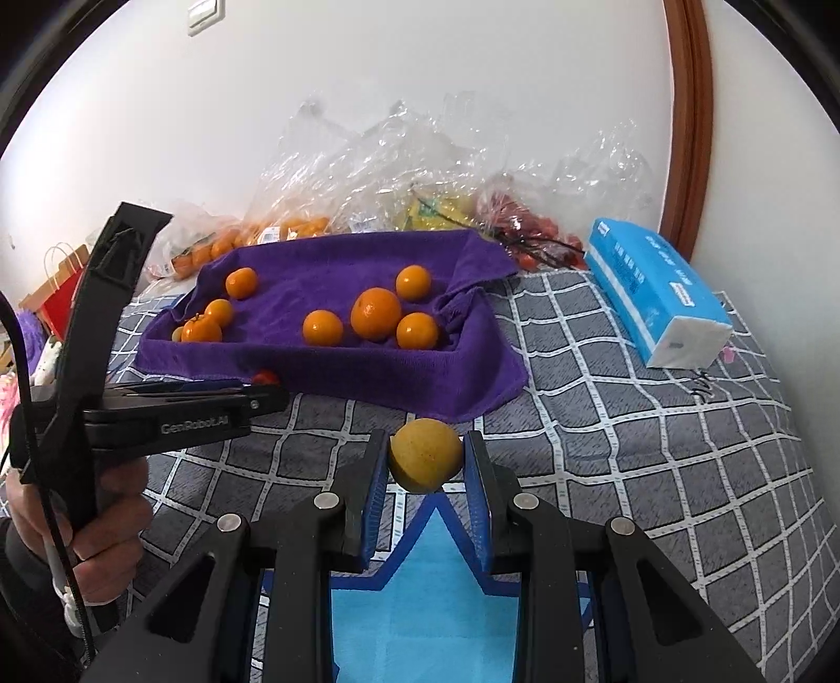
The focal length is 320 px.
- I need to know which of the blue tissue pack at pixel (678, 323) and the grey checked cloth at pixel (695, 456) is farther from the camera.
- The blue tissue pack is farther.
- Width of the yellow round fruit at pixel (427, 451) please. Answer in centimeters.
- The yellow round fruit at pixel (427, 451): about 2.7 centimeters.
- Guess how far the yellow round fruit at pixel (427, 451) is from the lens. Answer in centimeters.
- About 10.6 centimeters from the camera.
